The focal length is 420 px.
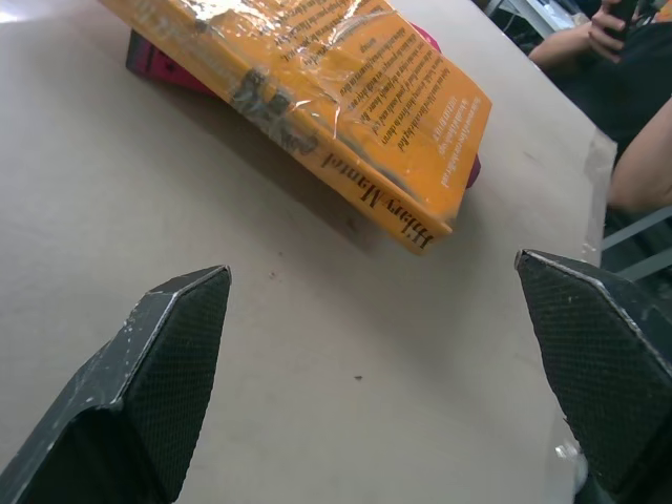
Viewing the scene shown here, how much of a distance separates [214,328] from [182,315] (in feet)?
0.060

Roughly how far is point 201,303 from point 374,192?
4.27 inches

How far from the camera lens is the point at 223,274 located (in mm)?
96

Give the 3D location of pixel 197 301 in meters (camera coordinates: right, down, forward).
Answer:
(-0.027, 0.009, 0.080)

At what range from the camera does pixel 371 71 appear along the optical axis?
20.4 centimetres

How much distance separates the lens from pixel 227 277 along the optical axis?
0.100 m

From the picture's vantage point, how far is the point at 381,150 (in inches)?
7.12

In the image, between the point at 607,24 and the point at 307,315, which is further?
the point at 607,24

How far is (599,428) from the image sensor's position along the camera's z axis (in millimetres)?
71

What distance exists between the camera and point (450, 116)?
22.7 centimetres

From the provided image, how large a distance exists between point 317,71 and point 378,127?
0.036m

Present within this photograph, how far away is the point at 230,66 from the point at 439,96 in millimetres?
122

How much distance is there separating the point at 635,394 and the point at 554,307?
0.084 feet

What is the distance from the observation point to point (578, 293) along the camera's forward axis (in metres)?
0.078

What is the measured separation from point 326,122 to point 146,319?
4.83 inches

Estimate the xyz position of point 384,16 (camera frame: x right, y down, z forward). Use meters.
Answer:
(0.028, -0.139, 0.240)

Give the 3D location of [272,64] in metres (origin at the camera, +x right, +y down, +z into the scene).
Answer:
(-0.026, -0.078, 0.169)

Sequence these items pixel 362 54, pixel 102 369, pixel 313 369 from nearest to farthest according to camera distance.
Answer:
1. pixel 102 369
2. pixel 313 369
3. pixel 362 54

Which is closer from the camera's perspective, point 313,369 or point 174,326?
point 174,326

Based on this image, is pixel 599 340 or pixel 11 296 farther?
pixel 11 296

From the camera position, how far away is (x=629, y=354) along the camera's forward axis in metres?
0.064

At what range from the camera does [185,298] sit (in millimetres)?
75

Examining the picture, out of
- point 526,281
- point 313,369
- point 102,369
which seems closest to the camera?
point 102,369
